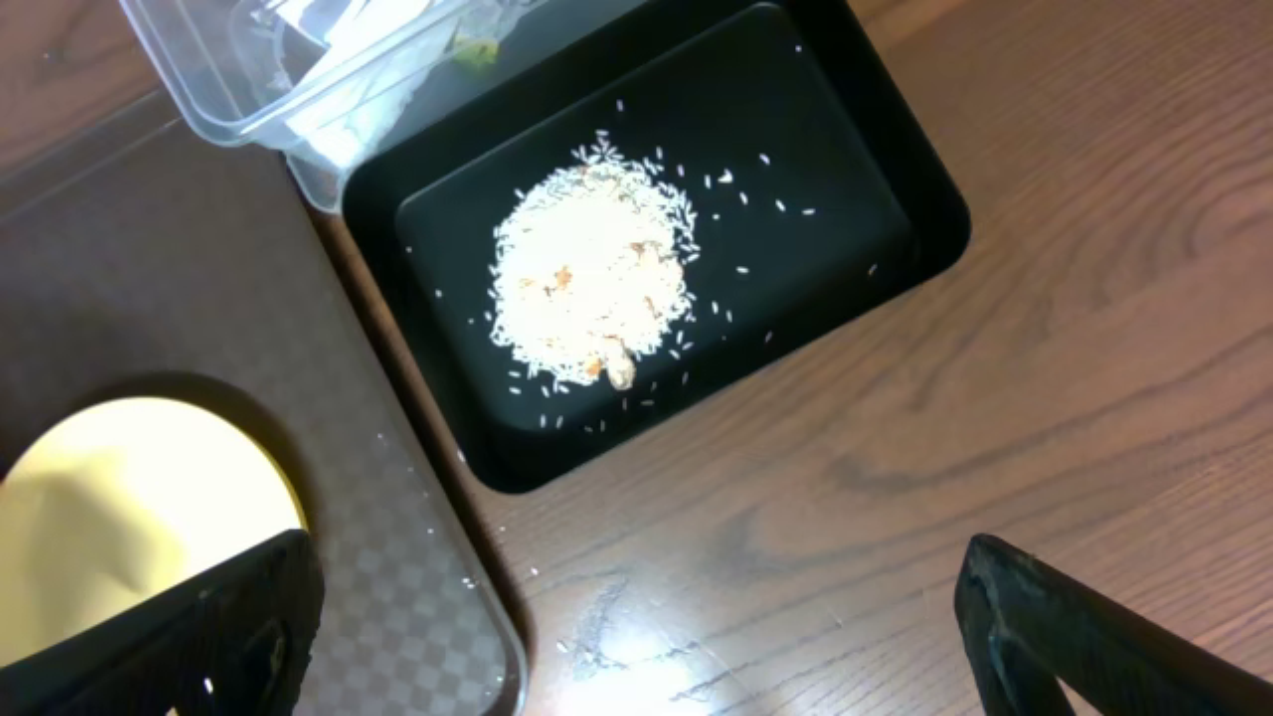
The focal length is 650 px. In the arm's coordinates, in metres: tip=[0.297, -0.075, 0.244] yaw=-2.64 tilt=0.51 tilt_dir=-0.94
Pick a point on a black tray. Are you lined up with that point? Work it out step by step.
Black tray: at (744, 78)
Spot straight below the gripper: (664, 456)
Gap right in the image ≈ 0.042 m
Gap up in the image ≈ 0.206 m
Image right, in the arm's axes = (cos(yaw), sin(yaw)) = (cos(-2.64), sin(-2.64)) = (-0.877, -0.481)
Image up, in the arm's axes = (-sin(yaw), cos(yaw)) = (0.481, -0.877)
Move = gap right × image right + gap up × image up = 0.042 × (-0.877, -0.481) + 0.206 × (0.481, -0.877) = (0.062, -0.201) m
New position = tip + move = (0.297, -0.075) + (0.062, -0.201) = (0.359, -0.276) m
Length of the move = √(0.062² + (-0.201)²) = 0.210 m
Lined up (within 0.02 m)? 0.210 ≥ 0.02, so no
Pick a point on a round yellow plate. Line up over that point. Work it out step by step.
Round yellow plate: at (144, 494)
Spot straight below the gripper: (664, 456)
Gap right in the image ≈ -0.295 m
Gap up in the image ≈ -0.026 m
Image right, in the arm's axes = (cos(yaw), sin(yaw)) = (cos(-2.64), sin(-2.64)) = (-0.877, -0.481)
Image up, in the arm's axes = (-sin(yaw), cos(yaw)) = (0.481, -0.877)
Move = gap right × image right + gap up × image up = -0.295 × (-0.877, -0.481) + (-0.026) × (0.481, -0.877) = (0.246, 0.165) m
New position = tip + move = (0.297, -0.075) + (0.246, 0.165) = (0.543, 0.090) m
Length of the move = √(0.246² + 0.165²) = 0.296 m
Already lined up (within 0.02 m)? 0.296 ≥ 0.02, so no
